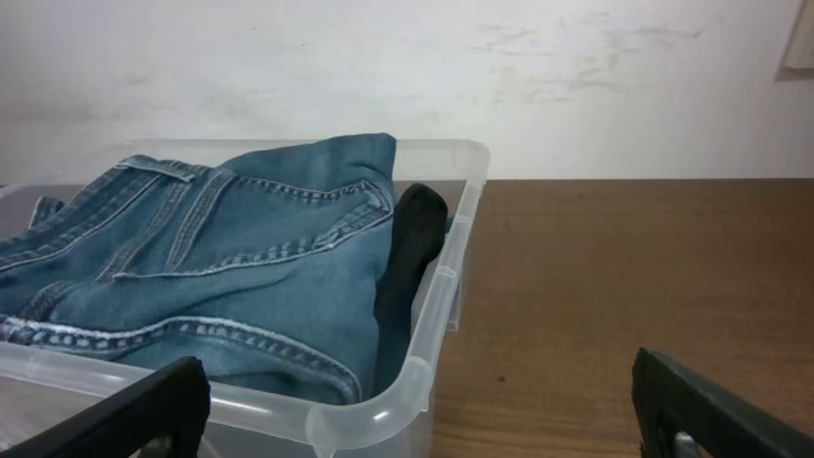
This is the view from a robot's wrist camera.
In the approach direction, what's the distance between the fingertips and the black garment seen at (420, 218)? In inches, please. 7.3 inches more.
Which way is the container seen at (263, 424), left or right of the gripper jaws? Hmm, left.
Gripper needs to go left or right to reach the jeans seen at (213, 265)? left
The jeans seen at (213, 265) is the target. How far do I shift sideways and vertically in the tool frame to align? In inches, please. Go 4.2 inches to the left and 1.7 inches down.
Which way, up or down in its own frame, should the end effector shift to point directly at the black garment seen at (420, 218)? The gripper should go down.
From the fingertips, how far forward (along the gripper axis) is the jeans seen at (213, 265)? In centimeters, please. The jeans seen at (213, 265) is 12.8 centimeters ahead.
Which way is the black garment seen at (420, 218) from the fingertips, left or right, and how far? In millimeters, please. 10 millimeters to the right, more or less.
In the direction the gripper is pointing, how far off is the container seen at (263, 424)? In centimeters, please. Approximately 2.2 centimeters.
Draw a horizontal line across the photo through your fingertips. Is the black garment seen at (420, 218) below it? No.
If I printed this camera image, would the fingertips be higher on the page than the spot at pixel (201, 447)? Yes.
